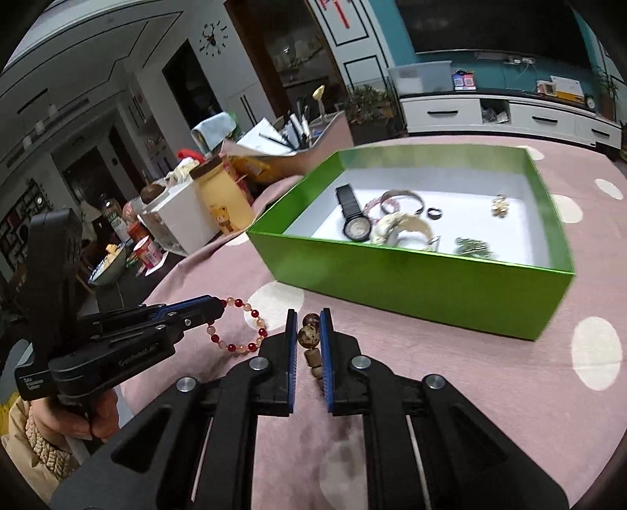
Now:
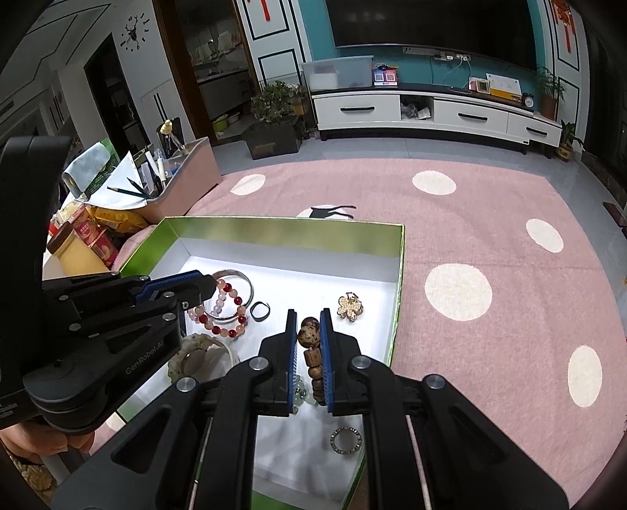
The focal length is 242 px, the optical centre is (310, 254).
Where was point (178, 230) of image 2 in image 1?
[346, 162]
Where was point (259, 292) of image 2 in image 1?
[428, 202]
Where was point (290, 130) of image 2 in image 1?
[384, 131]
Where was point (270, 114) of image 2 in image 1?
[361, 116]
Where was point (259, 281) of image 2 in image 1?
[425, 196]
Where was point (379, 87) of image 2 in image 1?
[460, 91]
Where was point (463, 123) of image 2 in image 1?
[537, 126]
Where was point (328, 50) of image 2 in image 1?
[408, 56]
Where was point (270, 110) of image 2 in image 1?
[361, 112]
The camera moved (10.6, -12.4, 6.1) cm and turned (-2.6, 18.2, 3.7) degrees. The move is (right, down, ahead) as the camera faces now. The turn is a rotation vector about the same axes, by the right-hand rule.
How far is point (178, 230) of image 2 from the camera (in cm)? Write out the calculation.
In image 1: (346, 162)
Lens distortion: too large to triangulate
Depth ~ 27.4 cm
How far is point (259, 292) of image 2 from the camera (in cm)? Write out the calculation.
In image 1: (428, 202)
Lens distortion: too large to triangulate
Depth ~ 24.8 cm
